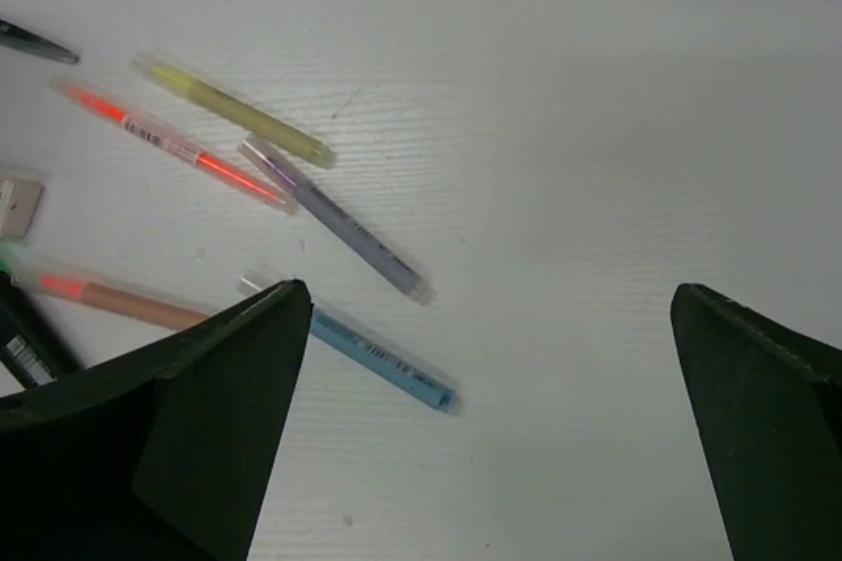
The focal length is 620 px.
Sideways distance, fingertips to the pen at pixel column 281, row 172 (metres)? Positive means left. 0.104
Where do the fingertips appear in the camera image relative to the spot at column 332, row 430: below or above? above
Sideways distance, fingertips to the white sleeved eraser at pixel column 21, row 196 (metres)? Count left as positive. 0.238
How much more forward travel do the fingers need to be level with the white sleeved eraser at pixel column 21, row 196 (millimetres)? 125
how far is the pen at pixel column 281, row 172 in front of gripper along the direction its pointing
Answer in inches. 5.3
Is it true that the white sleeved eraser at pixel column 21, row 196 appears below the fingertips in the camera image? no
